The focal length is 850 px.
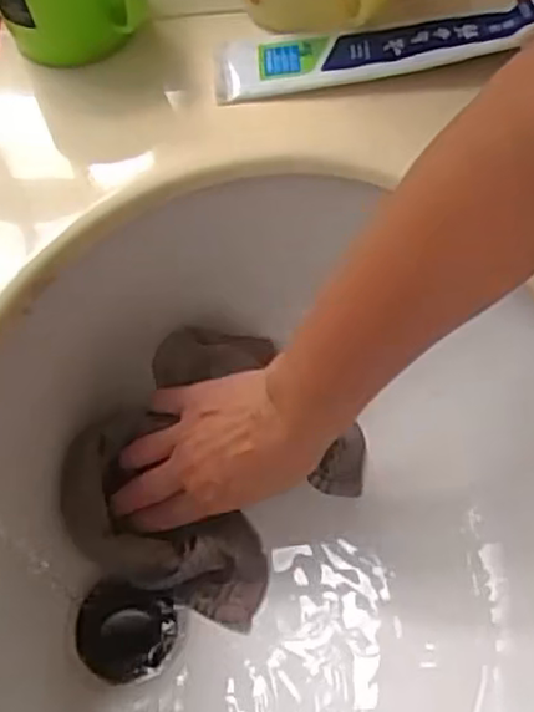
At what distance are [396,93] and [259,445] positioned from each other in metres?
0.217

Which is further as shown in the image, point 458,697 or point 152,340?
point 152,340

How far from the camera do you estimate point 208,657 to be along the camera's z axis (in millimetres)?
514

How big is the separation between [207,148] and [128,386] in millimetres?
192

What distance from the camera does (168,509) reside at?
0.522m

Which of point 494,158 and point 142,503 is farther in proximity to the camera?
point 142,503

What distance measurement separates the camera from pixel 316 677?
49.4cm

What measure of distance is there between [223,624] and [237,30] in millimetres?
367

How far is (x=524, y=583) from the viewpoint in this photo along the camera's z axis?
1.547 feet

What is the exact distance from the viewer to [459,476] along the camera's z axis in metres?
0.511

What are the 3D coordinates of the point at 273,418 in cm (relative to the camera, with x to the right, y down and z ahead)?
(0.3, 3.3, 47.0)

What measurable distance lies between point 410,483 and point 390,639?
0.291ft

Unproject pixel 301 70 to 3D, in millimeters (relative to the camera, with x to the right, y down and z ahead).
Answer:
(21, -172, 501)

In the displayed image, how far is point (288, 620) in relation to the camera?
0.513m

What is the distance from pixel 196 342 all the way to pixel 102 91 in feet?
0.539

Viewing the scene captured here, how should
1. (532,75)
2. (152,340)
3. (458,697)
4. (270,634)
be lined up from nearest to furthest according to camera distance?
(532,75), (458,697), (270,634), (152,340)

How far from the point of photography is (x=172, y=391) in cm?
51.8

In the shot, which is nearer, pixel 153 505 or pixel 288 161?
pixel 288 161

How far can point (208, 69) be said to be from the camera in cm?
50.9

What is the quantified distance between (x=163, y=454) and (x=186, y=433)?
0.022 m

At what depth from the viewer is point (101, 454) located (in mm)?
533

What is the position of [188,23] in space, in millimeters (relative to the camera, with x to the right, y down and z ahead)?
(-51, -215, 536)

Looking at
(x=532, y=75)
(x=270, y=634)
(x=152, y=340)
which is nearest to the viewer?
(x=532, y=75)
